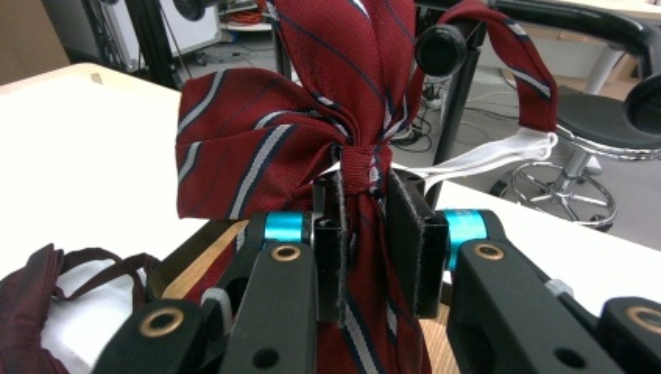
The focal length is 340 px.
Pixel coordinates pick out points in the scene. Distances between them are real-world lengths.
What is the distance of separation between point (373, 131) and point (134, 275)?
0.21 m

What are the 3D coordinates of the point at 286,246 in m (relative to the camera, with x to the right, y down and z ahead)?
(-0.009, 0.013, 0.071)

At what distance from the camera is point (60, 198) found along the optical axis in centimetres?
30.5

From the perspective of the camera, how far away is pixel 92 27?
1.01 meters

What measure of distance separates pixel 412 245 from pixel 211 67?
237.6 centimetres

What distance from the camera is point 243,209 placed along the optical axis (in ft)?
0.41

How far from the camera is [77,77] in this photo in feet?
1.71

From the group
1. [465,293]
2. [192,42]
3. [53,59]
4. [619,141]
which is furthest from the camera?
[192,42]

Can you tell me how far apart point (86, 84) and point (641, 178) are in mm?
1934

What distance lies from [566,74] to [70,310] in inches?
72.37

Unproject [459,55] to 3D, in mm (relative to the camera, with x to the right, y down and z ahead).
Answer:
(32, -33, 84)

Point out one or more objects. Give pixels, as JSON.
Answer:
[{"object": "striped dark-red bow tie", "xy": [312, 133]}]

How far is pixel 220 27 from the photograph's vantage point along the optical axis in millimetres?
2477

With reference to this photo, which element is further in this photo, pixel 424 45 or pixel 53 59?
pixel 53 59

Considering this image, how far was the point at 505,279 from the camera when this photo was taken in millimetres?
61

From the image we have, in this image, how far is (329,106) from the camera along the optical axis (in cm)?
10.7

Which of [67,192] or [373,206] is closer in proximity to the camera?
[373,206]

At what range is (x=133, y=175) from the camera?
332mm
